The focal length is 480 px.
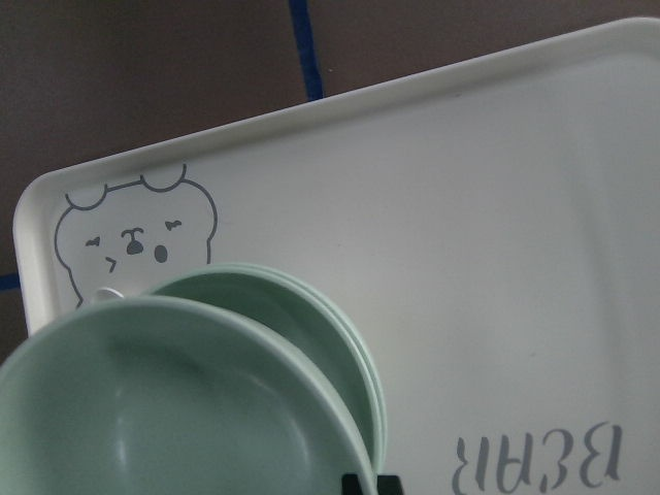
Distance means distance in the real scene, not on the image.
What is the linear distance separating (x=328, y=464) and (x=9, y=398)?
128 mm

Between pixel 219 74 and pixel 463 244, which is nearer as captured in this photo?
pixel 463 244

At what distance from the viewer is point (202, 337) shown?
7.54 inches

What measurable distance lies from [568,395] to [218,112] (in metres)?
0.236

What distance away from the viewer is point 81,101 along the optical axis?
0.971 ft

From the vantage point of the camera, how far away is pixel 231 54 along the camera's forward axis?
27.1 cm

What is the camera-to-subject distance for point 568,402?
22.7 centimetres

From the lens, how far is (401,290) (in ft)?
0.807

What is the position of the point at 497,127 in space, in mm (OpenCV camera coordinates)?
(82, -58, 235)

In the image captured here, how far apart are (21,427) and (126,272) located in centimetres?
11.3

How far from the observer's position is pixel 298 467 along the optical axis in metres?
0.188

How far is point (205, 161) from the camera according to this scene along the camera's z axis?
0.896 feet

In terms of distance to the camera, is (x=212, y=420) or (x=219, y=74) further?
(x=219, y=74)

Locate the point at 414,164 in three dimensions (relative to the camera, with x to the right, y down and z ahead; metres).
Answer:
(0.042, -0.042, 0.245)

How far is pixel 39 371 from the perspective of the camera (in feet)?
0.617

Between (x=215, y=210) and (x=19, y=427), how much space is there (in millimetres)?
137

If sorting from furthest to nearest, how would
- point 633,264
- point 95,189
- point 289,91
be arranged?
point 95,189 → point 289,91 → point 633,264

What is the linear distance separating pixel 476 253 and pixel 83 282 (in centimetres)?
23.3

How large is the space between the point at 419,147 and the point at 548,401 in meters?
0.139

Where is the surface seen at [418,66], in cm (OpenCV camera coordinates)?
(4.5, -9.3, 24.6)

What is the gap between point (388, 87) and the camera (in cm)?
24.4

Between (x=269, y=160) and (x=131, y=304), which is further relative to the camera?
(x=269, y=160)

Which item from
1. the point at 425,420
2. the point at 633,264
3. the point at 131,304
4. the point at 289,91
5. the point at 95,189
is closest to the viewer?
the point at 131,304
